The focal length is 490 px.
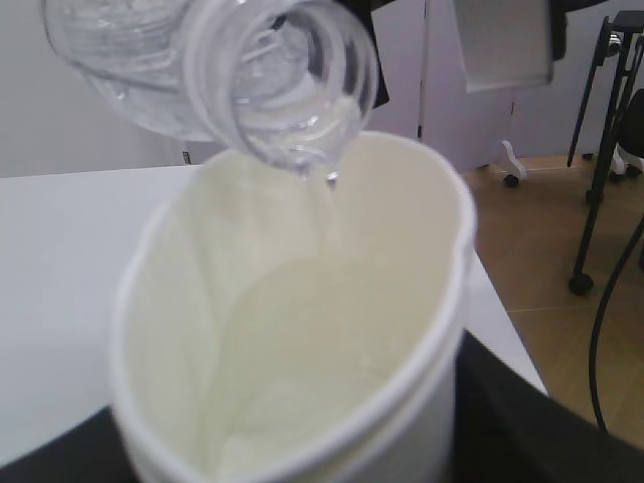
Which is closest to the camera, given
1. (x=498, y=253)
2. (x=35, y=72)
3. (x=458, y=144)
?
(x=35, y=72)

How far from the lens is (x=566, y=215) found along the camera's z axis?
5.425ft

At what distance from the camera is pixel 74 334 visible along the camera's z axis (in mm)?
322

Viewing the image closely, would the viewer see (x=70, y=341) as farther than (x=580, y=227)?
No

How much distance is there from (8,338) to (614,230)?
167.5 centimetres

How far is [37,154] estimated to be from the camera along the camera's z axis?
83.3cm

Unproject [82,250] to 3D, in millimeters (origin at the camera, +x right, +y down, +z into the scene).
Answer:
(-195, 20, 405)

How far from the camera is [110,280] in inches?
14.49

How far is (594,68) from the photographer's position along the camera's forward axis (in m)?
1.194

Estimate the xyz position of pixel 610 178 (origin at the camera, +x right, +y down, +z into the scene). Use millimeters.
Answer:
(1065, -172, 1846)

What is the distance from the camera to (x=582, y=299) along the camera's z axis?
1317 millimetres

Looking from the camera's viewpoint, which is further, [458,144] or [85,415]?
[458,144]

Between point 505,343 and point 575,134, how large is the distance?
124.7 cm

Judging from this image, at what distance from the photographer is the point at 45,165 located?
2.806 feet

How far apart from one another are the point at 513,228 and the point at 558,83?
22.28 inches

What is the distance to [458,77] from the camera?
1.645m

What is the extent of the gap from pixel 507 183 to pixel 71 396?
69.85 inches
